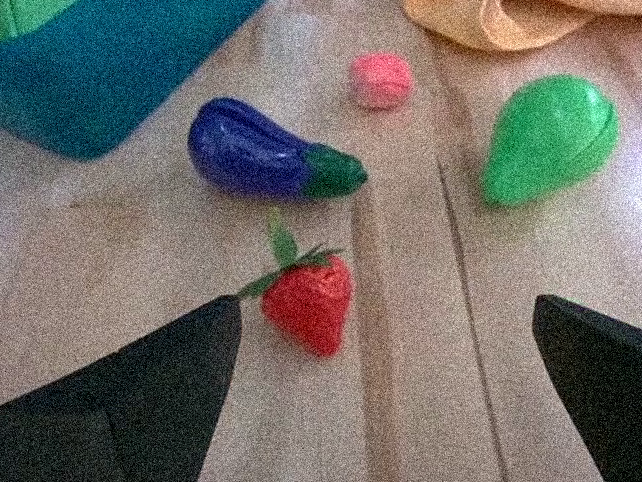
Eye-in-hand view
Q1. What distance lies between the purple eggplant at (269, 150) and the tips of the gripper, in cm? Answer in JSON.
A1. {"estimate_cm": 9.5}

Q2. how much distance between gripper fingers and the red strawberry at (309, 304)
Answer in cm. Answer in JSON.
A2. {"estimate_cm": 4.5}

